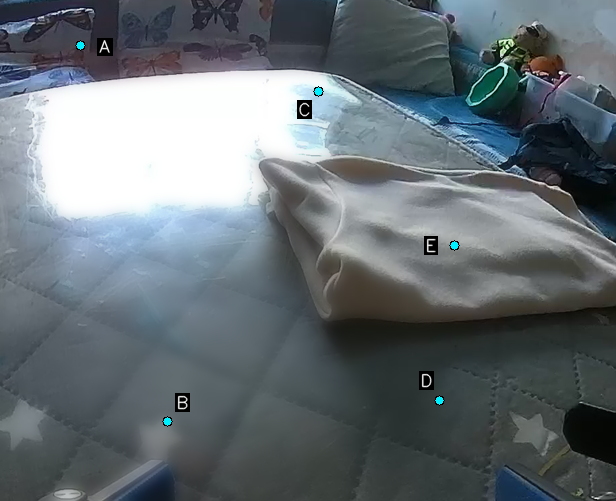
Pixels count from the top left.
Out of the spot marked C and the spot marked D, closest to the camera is the spot marked D.
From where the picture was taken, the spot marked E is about 0.297 metres away.
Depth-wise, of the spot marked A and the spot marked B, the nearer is the spot marked B.
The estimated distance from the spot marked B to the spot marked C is 0.526 metres.
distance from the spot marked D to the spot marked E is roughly 0.113 metres
